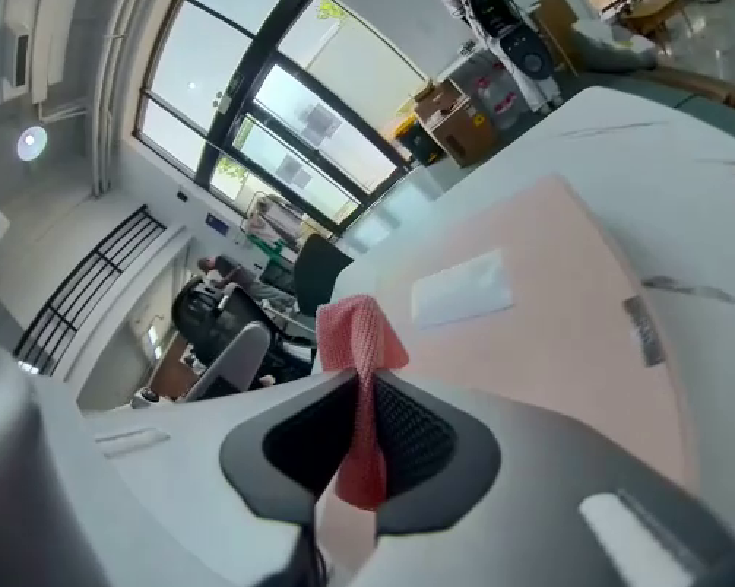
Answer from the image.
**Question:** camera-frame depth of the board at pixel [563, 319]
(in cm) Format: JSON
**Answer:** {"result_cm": 13.8}

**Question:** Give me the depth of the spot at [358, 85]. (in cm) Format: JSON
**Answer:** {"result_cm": 188.4}

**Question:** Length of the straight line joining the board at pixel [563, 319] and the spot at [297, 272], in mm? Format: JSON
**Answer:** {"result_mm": 938}

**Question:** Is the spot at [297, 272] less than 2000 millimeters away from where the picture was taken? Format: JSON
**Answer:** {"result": true}

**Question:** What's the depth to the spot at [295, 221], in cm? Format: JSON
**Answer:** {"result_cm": 301.6}

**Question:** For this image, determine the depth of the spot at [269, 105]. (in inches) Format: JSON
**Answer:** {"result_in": 83.6}

